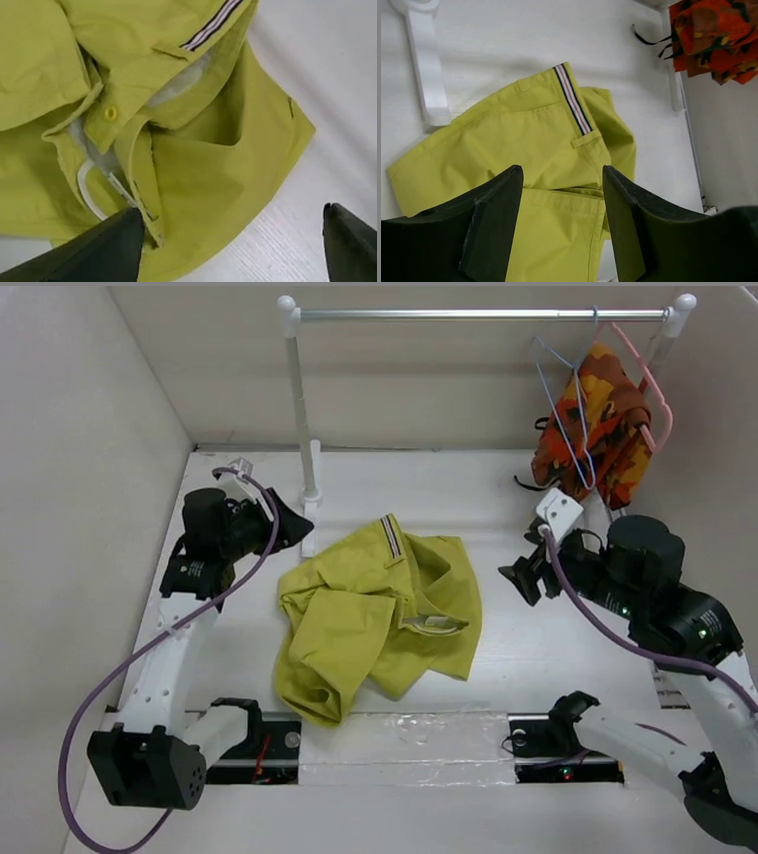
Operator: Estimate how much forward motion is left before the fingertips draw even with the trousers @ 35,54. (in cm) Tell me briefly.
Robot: Estimated 27.7 centimeters.
